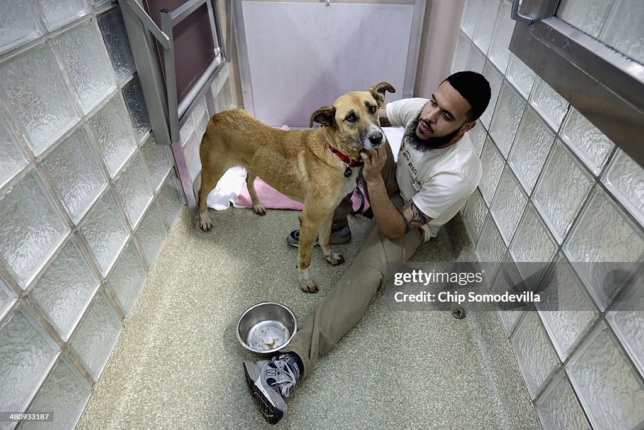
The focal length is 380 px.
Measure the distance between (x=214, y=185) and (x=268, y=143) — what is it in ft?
1.49

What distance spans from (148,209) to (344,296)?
901 millimetres

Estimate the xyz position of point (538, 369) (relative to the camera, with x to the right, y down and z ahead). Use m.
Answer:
(0.71, 0.50, 1.22)

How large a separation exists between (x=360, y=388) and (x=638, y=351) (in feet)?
2.75

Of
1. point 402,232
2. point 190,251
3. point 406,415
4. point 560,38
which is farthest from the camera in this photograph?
point 190,251

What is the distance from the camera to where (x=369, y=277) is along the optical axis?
5.00 ft

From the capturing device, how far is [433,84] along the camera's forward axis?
2629mm

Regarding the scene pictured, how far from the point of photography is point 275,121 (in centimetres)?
286

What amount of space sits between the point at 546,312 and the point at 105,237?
147 cm

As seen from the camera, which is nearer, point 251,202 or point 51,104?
point 51,104

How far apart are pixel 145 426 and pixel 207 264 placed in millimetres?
743

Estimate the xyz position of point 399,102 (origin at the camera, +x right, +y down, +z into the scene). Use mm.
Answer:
(366, -535, 1781)

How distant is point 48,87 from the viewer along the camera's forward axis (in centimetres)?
102

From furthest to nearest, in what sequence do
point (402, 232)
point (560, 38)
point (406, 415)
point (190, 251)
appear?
point (190, 251) → point (402, 232) → point (406, 415) → point (560, 38)

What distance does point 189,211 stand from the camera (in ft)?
6.53

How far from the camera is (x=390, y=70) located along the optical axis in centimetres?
263

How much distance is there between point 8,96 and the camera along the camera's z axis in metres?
0.88

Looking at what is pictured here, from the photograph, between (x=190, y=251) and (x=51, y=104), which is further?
(x=190, y=251)

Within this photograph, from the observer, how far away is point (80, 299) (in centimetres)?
115

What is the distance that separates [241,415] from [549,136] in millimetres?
1368

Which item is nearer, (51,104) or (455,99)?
(51,104)

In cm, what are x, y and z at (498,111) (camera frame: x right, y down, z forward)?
(73, -43, 156)

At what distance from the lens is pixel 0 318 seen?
864 millimetres
